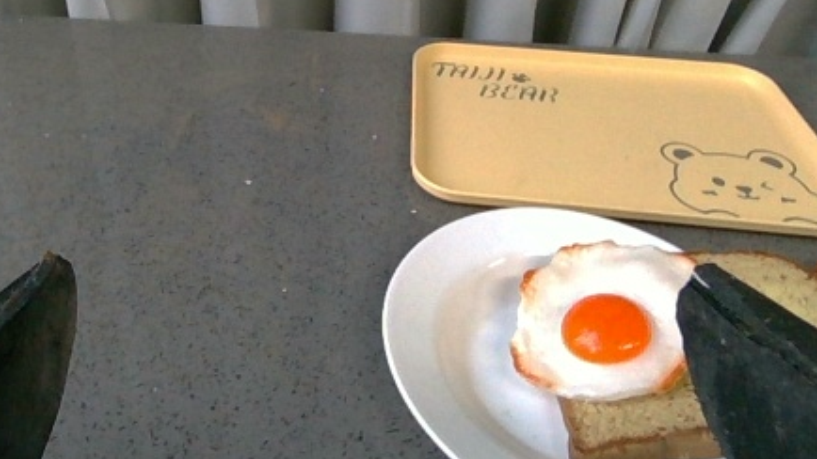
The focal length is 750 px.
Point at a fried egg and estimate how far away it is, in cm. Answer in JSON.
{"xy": [595, 335], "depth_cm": 35.9}
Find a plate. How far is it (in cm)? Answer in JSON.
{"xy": [452, 292], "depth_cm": 41.0}
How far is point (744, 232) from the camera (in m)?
0.48
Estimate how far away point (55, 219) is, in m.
0.49
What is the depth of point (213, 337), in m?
0.41
